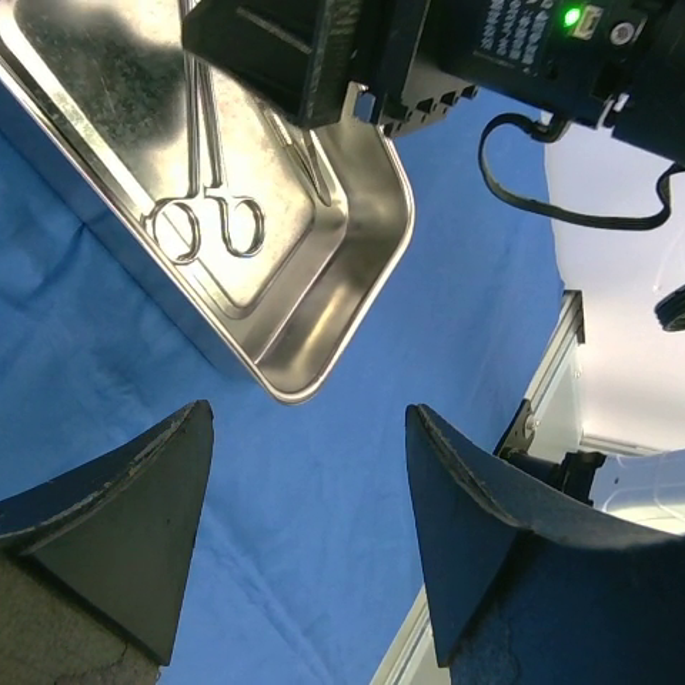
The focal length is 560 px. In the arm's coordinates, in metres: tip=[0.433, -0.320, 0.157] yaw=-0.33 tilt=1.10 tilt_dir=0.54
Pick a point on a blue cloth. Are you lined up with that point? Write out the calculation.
Blue cloth: pixel (26, 357)
Where the gripper would land, going straight down: (73, 361)
Gap right in the picture ≈ -0.018 m
Gap up in the picture ≈ 0.004 m
Picture right, in the arm's axes = (cos(yaw), sin(yaw)) = (cos(-0.33), sin(-0.33)) = (0.946, -0.324)
Picture up, in the arm's axes = (-sin(yaw), cos(yaw)) = (0.324, 0.946)
Move = gap right · picture right + gap up · picture up = -0.018 · (0.946, -0.324) + 0.004 · (0.324, 0.946) = (-0.016, 0.010) m
Target = tip + move = (0.433, -0.320) + (-0.016, 0.010) = (0.417, -0.310) m
Distance to move = √((-0.016)² + 0.010²) = 0.019 m
Lined up (within 0.02 m)? 0.019 < 0.02, so yes
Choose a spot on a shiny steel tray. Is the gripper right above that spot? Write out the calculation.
Shiny steel tray: pixel (90, 67)
Where the gripper would land, going straight down: (73, 361)
Gap right in the picture ≈ 0.012 m
Gap up in the picture ≈ 0.119 m
Picture right, in the arm's axes = (cos(yaw), sin(yaw)) = (cos(-0.33), sin(-0.33)) = (0.946, -0.324)
Picture up, in the arm's axes = (-sin(yaw), cos(yaw)) = (0.324, 0.946)
Move = gap right · picture right + gap up · picture up = 0.012 · (0.946, -0.324) + 0.119 · (0.324, 0.946) = (0.050, 0.109) m
Target = tip + move = (0.433, -0.320) + (0.050, 0.109) = (0.483, -0.211) m
Distance to move = √(0.050² + 0.109²) = 0.120 m
Lined up (within 0.02 m)? 0.120 ≥ 0.02, so no
